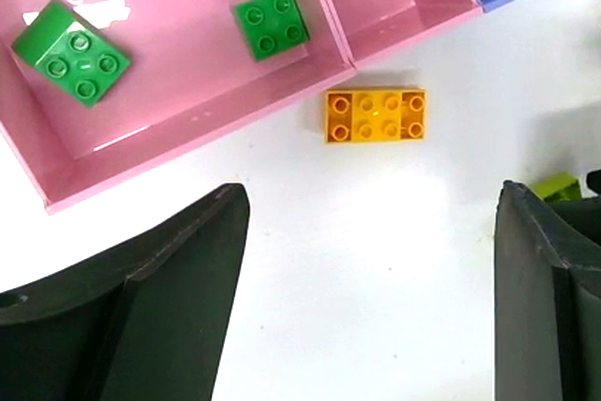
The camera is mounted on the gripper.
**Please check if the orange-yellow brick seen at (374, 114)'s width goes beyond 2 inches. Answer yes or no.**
no

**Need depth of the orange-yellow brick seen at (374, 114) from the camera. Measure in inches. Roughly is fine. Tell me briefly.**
From the viewpoint of this photo, the orange-yellow brick seen at (374, 114) is 14 inches away.

